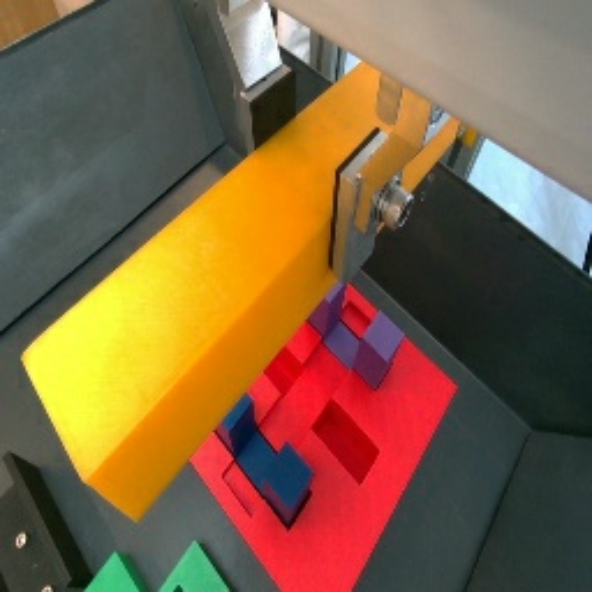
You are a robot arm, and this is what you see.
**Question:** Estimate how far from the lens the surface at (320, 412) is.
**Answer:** 15.0 in.

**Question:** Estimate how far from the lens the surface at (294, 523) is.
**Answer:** 13.0 in.

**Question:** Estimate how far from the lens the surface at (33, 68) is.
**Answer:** 18.3 in.

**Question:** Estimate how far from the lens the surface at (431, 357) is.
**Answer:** 18.0 in.

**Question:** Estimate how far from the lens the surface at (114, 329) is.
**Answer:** 3.9 in.

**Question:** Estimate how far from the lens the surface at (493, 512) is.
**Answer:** 15.2 in.

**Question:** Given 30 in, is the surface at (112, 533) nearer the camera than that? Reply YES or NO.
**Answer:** YES.

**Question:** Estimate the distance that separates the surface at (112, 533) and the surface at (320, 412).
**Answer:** 9.2 in.

